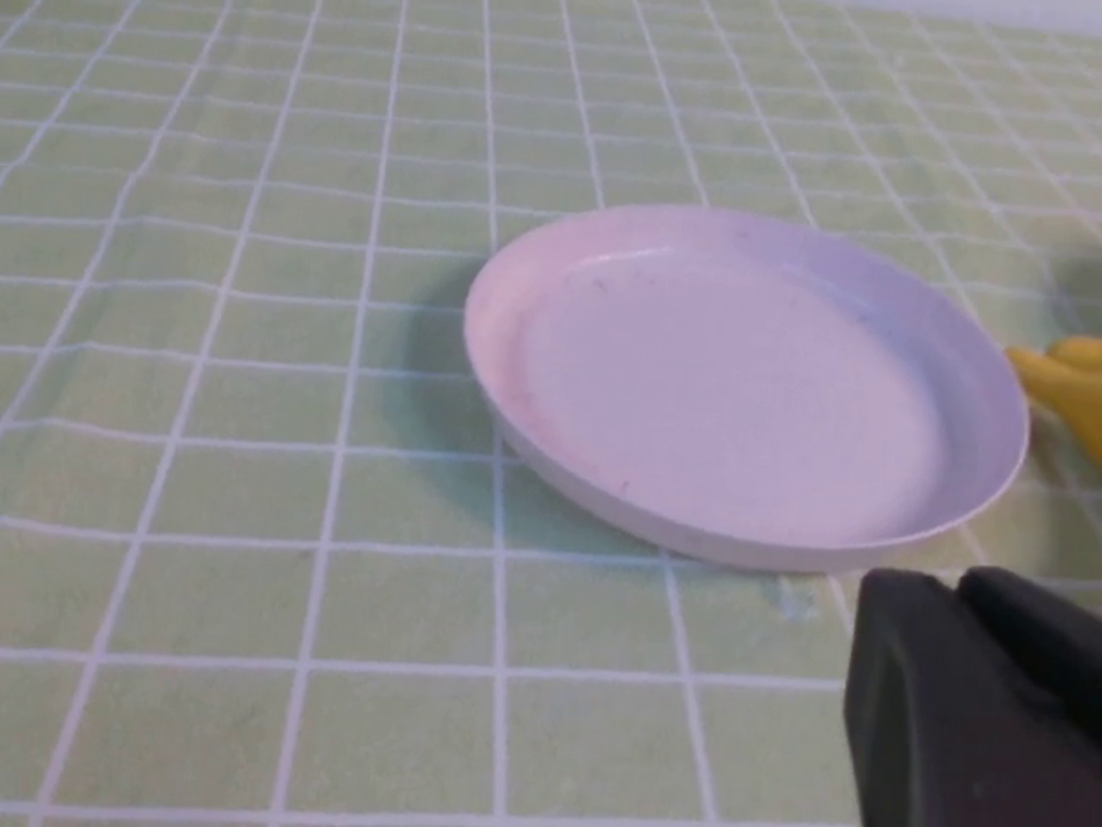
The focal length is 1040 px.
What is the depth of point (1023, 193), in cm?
50.5
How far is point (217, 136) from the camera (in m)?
0.463
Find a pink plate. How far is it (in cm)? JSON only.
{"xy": [551, 310], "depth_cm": 38.1}
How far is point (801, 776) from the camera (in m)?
0.246
